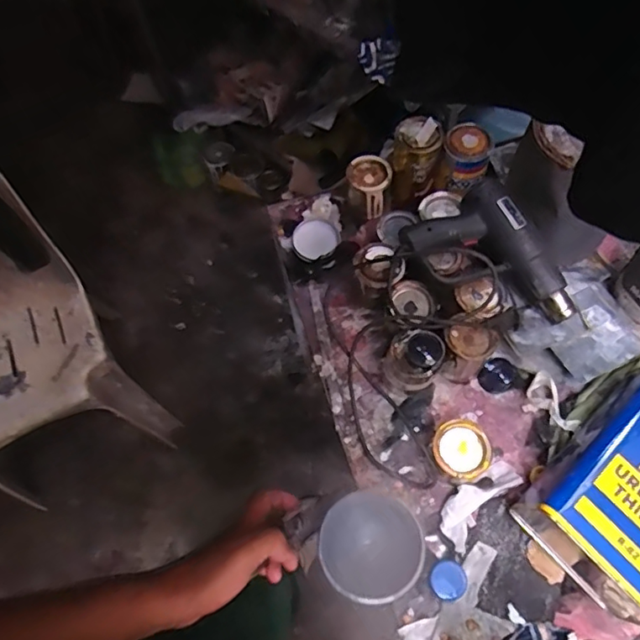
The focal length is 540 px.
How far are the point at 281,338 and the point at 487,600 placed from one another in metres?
1.04

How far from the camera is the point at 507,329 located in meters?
0.74

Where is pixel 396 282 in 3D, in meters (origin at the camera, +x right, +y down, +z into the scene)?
(0.109, -0.053, 0.772)

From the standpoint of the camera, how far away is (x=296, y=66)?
1586mm

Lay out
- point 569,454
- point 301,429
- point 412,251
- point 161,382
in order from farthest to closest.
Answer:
point 161,382 → point 301,429 → point 412,251 → point 569,454

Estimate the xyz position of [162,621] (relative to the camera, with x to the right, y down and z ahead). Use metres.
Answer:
(-0.119, 0.228, 0.406)

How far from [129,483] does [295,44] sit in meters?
1.32

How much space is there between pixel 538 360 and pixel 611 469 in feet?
0.72

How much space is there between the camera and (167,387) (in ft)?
5.38

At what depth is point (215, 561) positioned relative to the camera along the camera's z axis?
429 mm

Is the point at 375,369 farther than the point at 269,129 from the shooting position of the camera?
No

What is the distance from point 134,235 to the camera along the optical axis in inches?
71.10

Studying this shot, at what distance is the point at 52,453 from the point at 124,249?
2.103ft

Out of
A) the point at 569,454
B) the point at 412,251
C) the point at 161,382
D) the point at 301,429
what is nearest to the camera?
the point at 569,454

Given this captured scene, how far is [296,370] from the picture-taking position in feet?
5.17

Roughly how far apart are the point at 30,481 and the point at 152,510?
36.4 centimetres

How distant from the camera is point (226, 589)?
42.2cm

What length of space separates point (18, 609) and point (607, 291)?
2.627ft

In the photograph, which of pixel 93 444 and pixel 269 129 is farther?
pixel 269 129

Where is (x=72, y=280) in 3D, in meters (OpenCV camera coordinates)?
(-0.583, -0.092, 1.287)

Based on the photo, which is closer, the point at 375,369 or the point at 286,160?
the point at 375,369

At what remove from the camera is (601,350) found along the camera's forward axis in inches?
28.90

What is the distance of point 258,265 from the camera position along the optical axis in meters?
1.69
